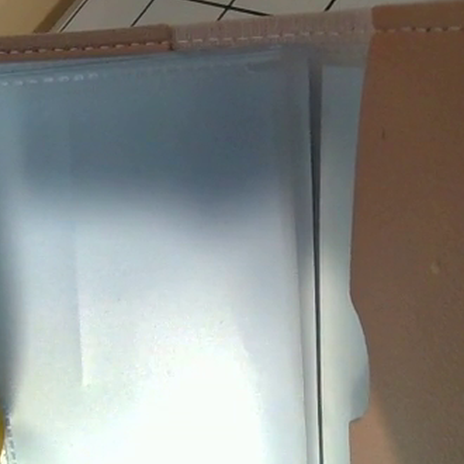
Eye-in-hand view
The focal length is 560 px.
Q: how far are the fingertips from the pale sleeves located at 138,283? 29 mm
